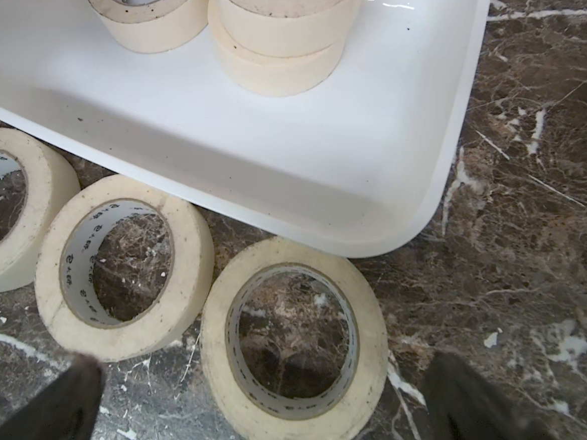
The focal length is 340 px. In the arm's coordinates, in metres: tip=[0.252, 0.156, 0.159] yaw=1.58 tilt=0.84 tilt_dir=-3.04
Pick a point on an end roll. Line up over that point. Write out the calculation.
End roll: at (287, 437)
Where the gripper would land: (290, 343)
Gap right in the picture ≈ 0.000 m
Gap up in the picture ≈ -0.043 m
Picture right, in the arm's axes = (cos(yaw), sin(yaw)) = (cos(1.58), sin(1.58)) = (-0.009, 1.000)
Picture up, in the arm's axes = (-sin(yaw), cos(yaw)) = (-1.000, -0.009)
Move = gap right · picture right + gap up · picture up = 0.000 · (-0.009, 1.000) + (-0.043) · (-1.000, -0.009) = (0.043, 0.000) m
Goal = tip + move = (0.252, 0.156) + (0.043, 0.000) = (0.295, 0.156) m
Distance to move = √(0.043² + 0.000²) = 0.043 m
Lined up before the move (within 0.02 m)? 0.043 ≥ 0.02, so no
